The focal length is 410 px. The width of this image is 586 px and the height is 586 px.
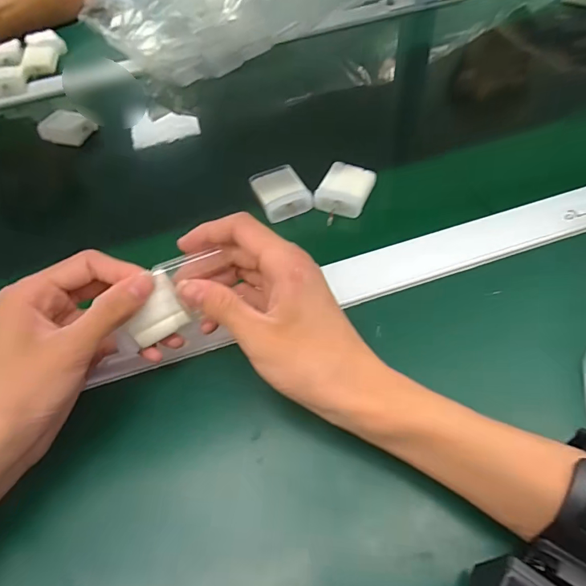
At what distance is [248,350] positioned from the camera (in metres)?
0.232

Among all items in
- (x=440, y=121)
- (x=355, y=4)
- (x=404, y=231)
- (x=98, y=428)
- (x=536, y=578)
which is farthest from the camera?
(x=440, y=121)

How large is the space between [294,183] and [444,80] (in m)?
1.150

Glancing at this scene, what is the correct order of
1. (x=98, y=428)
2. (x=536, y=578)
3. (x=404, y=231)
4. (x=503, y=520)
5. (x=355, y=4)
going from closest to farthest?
(x=536, y=578), (x=503, y=520), (x=98, y=428), (x=404, y=231), (x=355, y=4)

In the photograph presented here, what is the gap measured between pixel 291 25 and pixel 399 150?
315mm

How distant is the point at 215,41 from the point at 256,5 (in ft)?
0.227

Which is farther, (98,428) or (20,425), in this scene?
(98,428)

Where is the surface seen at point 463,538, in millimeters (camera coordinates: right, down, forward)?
(89, 129, 217)

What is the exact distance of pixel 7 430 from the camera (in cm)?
21.0

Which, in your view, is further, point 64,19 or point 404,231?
point 64,19

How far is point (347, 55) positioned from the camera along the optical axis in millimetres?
648

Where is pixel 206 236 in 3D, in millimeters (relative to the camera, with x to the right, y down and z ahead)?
(-53, -35, 256)

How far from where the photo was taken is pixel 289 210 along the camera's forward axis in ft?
1.194

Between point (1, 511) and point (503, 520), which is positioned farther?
point (1, 511)

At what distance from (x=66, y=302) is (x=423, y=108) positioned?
4.504 feet

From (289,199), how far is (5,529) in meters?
0.297

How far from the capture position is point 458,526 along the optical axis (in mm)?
220

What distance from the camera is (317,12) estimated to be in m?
0.553

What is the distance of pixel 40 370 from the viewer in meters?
0.218

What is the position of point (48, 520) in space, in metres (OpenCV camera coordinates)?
(-0.145, 0.135, 0.245)

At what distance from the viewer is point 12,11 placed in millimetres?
625

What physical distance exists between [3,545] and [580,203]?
1.525 ft

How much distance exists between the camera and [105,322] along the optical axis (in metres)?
0.235
